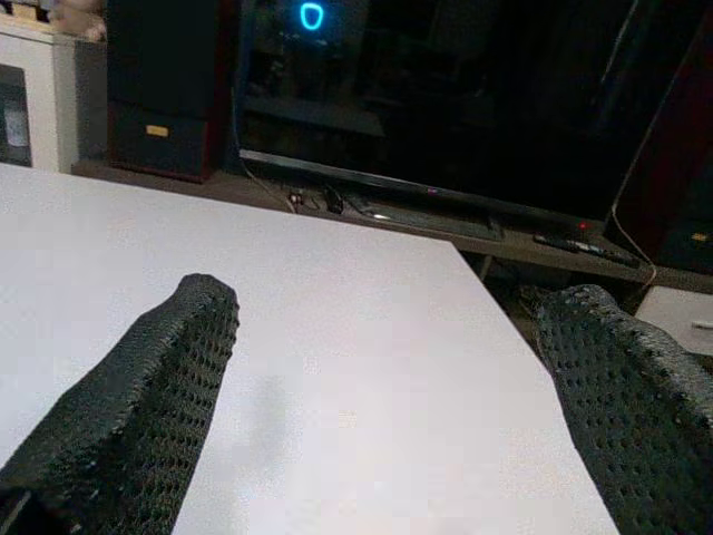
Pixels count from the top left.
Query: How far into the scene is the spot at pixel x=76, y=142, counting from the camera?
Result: About 41.8 in
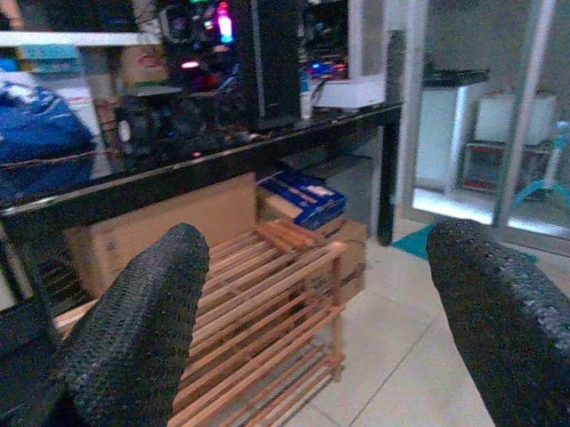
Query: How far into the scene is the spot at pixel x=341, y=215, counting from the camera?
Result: About 47.6 in
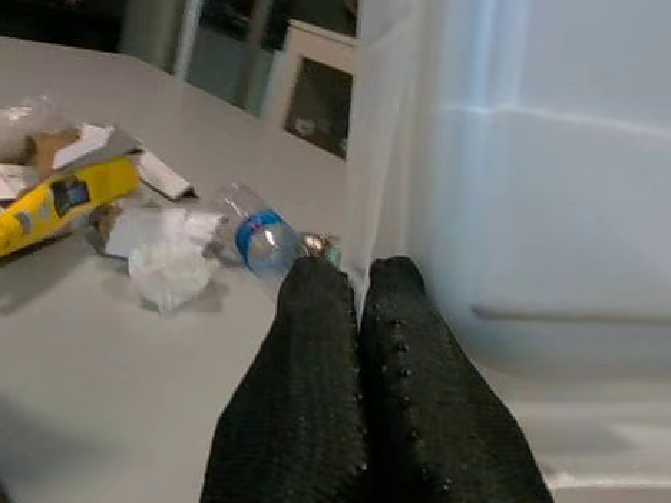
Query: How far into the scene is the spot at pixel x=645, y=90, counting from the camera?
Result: About 4.2 in
